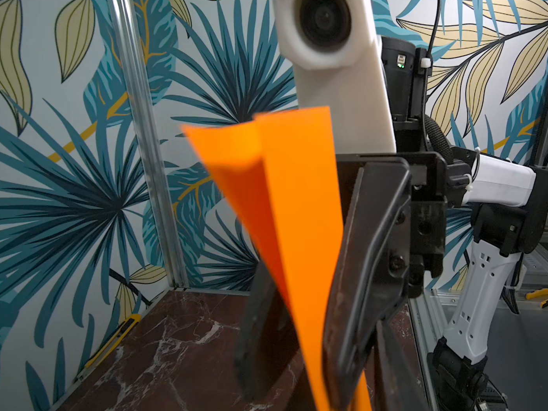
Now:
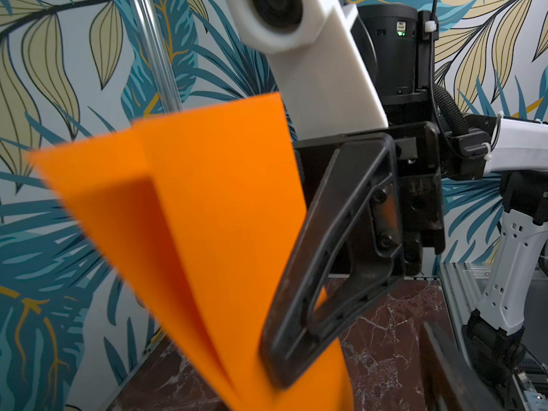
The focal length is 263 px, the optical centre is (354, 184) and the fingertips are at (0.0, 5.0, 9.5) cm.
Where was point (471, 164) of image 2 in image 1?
[454, 192]
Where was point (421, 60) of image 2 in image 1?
[415, 92]
